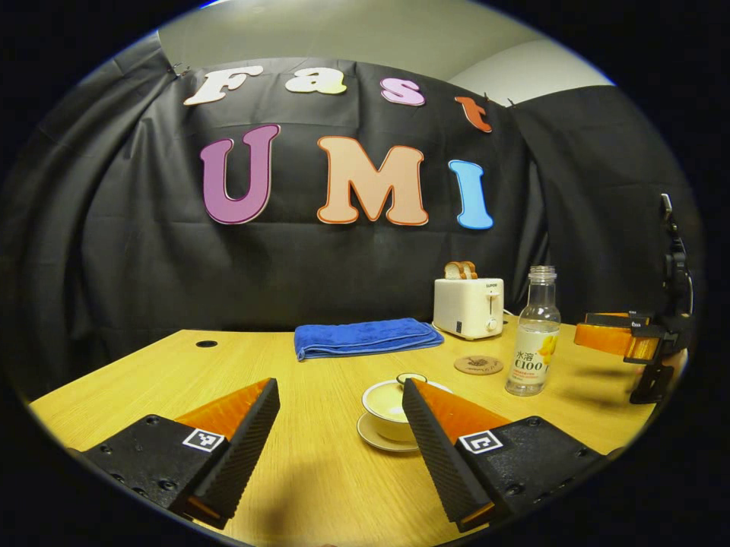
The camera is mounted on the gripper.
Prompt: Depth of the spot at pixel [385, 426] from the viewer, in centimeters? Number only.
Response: 16.5

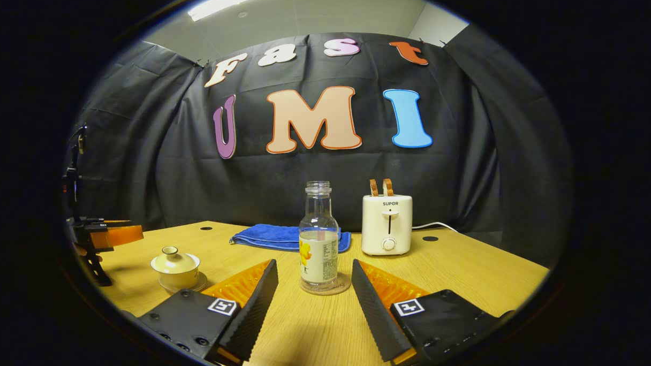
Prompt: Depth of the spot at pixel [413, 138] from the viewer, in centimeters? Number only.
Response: 56.1

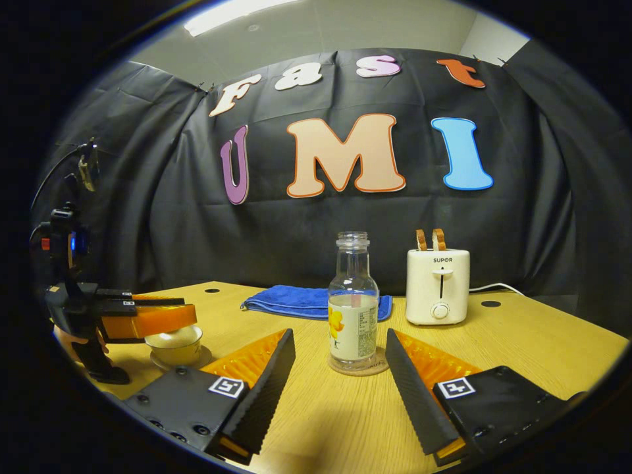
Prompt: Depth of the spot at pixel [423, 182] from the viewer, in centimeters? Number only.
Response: 52.2

